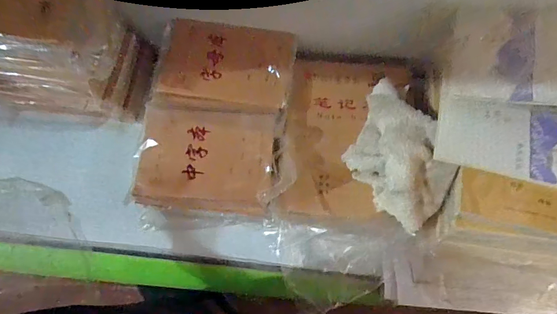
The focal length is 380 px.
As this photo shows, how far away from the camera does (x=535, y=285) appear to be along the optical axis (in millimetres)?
487

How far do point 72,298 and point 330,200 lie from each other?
324 millimetres

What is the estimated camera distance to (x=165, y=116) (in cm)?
54.6

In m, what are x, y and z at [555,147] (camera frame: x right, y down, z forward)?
(0.330, -0.011, 0.447)

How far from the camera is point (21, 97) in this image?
58.1 cm

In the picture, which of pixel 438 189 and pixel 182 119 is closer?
pixel 438 189

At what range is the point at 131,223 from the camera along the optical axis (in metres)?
0.53

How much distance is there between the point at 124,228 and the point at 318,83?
1.161 feet

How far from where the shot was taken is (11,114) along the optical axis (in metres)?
0.63

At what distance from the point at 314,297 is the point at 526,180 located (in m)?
0.29

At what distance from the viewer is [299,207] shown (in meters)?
0.51

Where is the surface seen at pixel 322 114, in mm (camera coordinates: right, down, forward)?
(66, -64, 563)

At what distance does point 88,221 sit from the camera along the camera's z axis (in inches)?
19.21

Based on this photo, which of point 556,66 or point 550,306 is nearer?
point 556,66

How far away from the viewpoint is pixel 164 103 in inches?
21.64

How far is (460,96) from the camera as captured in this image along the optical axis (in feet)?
1.51

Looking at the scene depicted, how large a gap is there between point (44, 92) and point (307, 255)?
45.6 cm

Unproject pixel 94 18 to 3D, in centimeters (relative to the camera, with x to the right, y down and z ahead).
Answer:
(-26.4, -19.8, 53.7)

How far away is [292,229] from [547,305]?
344 mm

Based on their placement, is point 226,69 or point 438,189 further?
point 226,69

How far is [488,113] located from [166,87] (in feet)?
1.43
